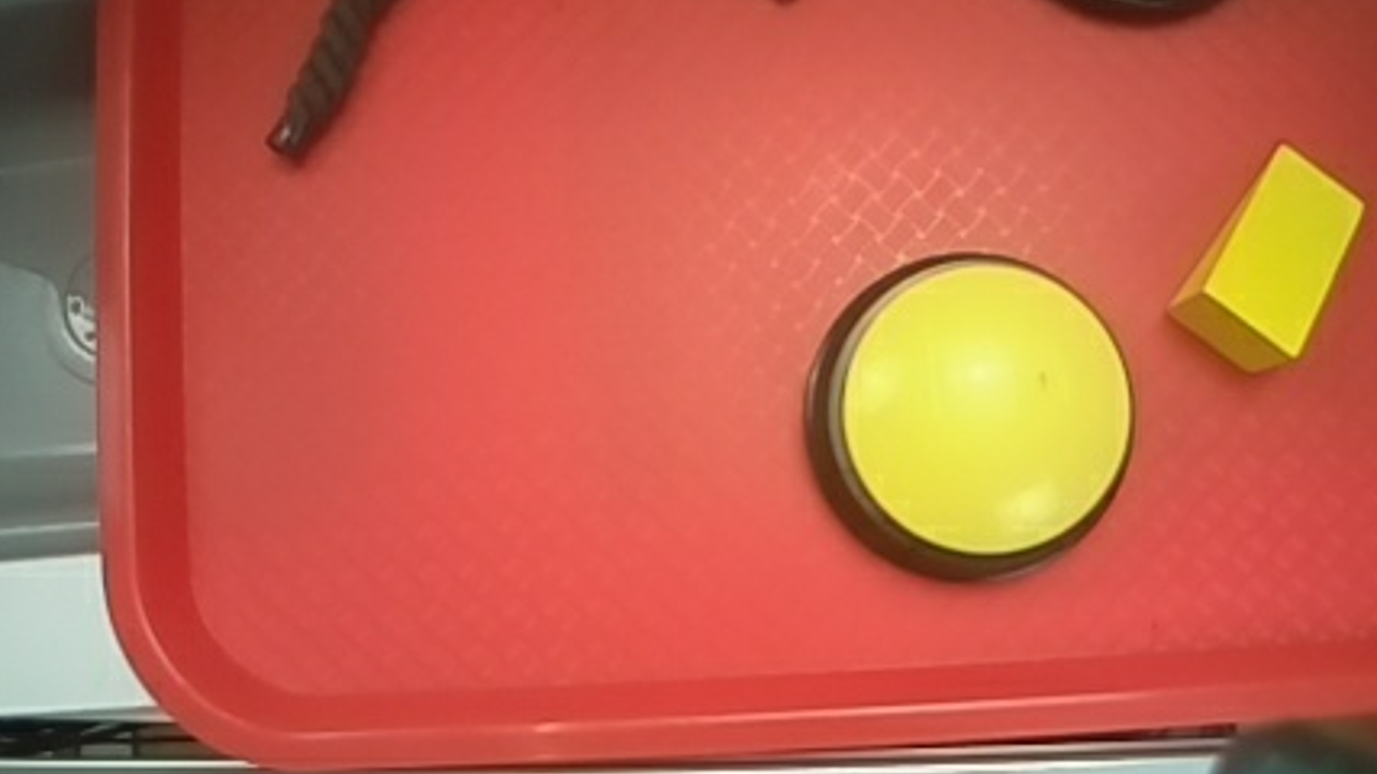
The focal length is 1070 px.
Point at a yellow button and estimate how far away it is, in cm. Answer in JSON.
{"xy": [981, 407], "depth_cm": 26.2}
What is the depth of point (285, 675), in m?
0.286
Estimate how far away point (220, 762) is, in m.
0.284
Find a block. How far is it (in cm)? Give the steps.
Position in the image: (1272, 259)
Edge pixels: (1223, 230), (1327, 301)
Size in pixels = sqrt((1327 - 1223)^2 + (301 - 230)^2) = 126 px
Real size: about 3.4 cm
Depth = focal length * real size / size in pixels = 1070 * 3.4 / 126 = 28.9 cm
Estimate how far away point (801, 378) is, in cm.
29.2
